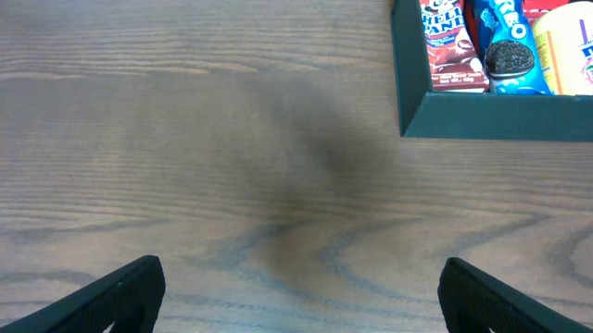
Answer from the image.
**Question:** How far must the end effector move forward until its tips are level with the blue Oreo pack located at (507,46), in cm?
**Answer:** About 22.1 cm.

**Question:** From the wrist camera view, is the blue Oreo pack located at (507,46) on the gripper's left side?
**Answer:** No.

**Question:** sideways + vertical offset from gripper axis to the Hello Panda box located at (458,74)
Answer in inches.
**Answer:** Right 6.0 in / up 1.0 in.

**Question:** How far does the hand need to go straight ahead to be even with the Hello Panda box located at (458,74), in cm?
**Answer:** About 22.3 cm.

